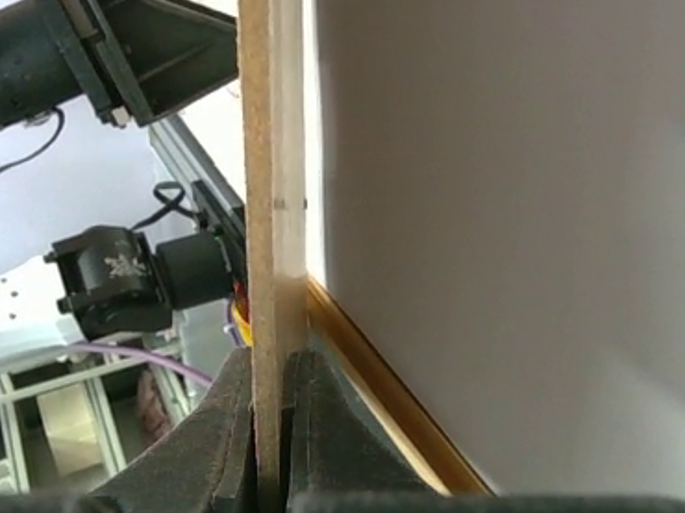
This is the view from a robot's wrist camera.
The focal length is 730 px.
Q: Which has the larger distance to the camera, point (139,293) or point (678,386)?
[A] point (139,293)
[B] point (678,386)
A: A
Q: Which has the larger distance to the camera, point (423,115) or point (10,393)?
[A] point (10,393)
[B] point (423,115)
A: A
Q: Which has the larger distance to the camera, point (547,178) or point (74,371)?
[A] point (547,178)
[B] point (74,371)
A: B
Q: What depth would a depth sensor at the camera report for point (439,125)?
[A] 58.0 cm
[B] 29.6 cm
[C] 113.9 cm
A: B
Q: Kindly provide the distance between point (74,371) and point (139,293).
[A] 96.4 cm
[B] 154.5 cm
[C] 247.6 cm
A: C
